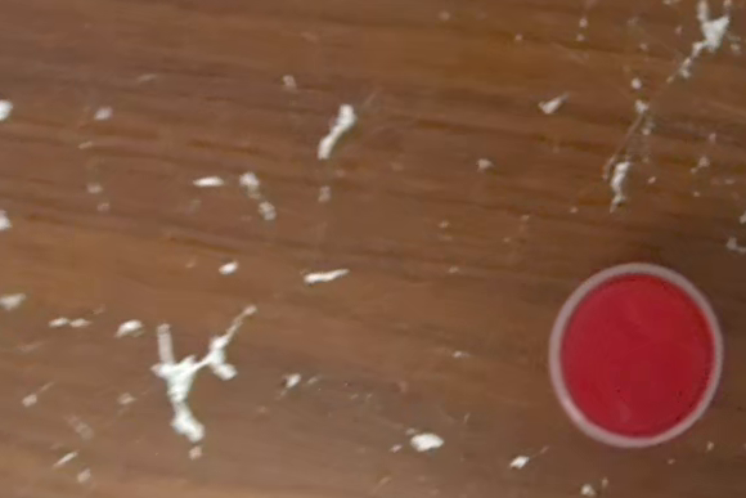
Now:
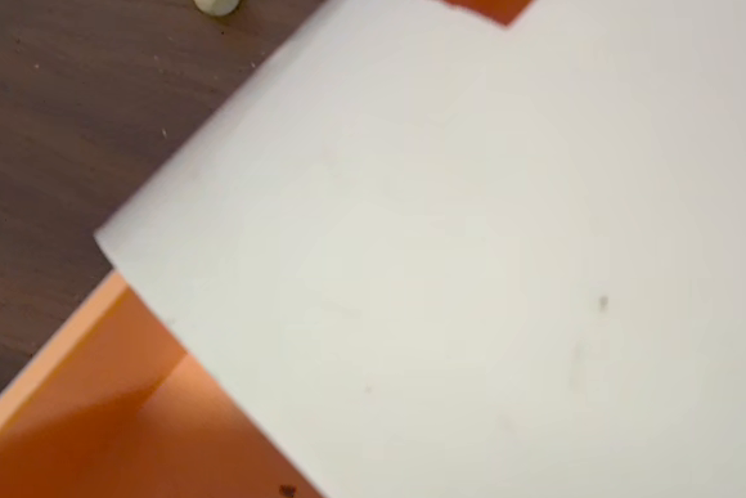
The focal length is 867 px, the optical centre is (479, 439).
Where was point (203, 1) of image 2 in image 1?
out of view
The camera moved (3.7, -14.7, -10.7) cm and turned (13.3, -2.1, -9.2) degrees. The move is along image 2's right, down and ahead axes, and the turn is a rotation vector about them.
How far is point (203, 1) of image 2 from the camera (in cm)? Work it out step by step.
Match in image 1: out of view, so can't triangulate
Depth ≈ 40.2 cm
